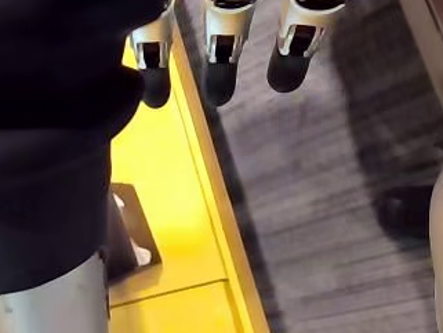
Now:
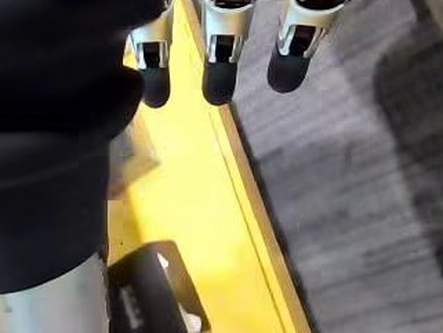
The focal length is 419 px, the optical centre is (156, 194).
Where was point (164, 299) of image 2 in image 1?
[117, 233]
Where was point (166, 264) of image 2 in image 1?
[122, 204]
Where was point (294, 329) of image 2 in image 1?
[232, 261]
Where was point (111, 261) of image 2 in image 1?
hidden
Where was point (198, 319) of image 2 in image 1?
[148, 253]
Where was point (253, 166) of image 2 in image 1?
[212, 118]
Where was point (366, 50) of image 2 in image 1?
hidden
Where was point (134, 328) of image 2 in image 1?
hidden
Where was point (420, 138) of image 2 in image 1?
[370, 94]
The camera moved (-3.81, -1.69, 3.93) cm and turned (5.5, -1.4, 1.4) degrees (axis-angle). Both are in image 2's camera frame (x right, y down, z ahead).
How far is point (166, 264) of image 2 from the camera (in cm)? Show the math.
In image 1: (122, 204)
Lens distortion: small
Corrected for the turn = (122, 204) rotated by (-5.5, 1.4, -1.4) degrees = (133, 245)
Shift in x = 133 - 166 = -33 px
Pixels from centre = 133 - 156 = -23 px
Depth = (focal length · move right - pixels from centre · move ahead) / shift = (419 · (-3.81) - (-23) · 3.93) / (-33) = (-1596.39 - (-90.39)) / (-33) = -1506 / (-33) = 45.6 cm
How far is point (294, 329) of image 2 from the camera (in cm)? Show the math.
In image 1: (232, 261)
Lens distortion: small
Corrected for the turn = (232, 261) rotated by (-5.5, 1.4, -1.4) degrees = (246, 301)
Shift in x = 246 - 294 = -48 px
Pixels from centre = 246 - 156 = 90 px
Depth = (focal length · move right - pixels from centre · move ahead) / shift = (419 · (-3.81) - 90 · 3.93) / (-48) = (-1596.39 - 353.7) / (-48) = -1950.09 / (-48) = 40.6 cm
